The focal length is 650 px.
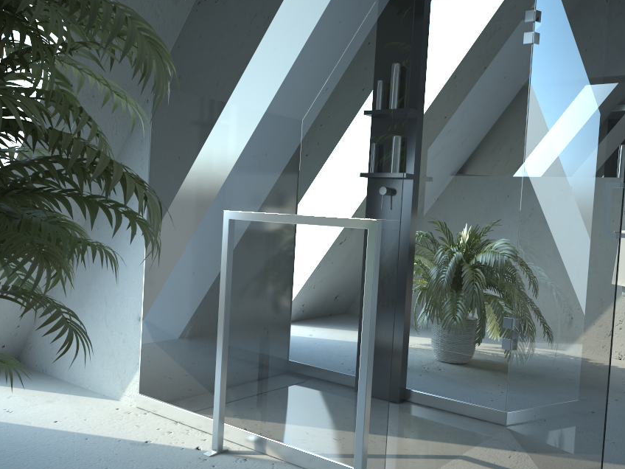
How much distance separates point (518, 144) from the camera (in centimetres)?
281

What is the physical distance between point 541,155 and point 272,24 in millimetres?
1143

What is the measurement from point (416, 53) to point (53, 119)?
1.62 m

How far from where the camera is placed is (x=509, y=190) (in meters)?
2.83

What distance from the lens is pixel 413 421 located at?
9.26ft

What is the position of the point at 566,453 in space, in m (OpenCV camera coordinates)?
(0.81, 0.70, 2.09)

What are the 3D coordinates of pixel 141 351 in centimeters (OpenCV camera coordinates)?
(-72, 50, 276)

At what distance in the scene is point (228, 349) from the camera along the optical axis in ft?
7.57

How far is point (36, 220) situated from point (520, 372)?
2044 millimetres

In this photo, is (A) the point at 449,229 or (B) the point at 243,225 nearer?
(B) the point at 243,225

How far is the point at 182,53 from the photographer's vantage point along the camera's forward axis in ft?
8.58

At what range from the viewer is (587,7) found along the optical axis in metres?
2.16

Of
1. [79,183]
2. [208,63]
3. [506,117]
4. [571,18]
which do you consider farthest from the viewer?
[506,117]

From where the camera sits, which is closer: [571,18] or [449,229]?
[571,18]

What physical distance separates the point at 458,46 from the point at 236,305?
61.5 inches

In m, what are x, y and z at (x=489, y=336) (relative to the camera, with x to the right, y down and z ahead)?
(0.77, 0.45, 2.88)

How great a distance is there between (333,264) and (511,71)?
1307 mm

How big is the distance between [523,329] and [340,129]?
1165mm

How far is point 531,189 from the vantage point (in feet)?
8.71

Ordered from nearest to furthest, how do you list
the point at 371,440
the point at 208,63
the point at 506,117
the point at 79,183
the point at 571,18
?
1. the point at 79,183
2. the point at 371,440
3. the point at 571,18
4. the point at 208,63
5. the point at 506,117

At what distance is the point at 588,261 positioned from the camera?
78.9 inches

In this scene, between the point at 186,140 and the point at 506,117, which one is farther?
the point at 506,117

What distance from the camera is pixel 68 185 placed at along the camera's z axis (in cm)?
281
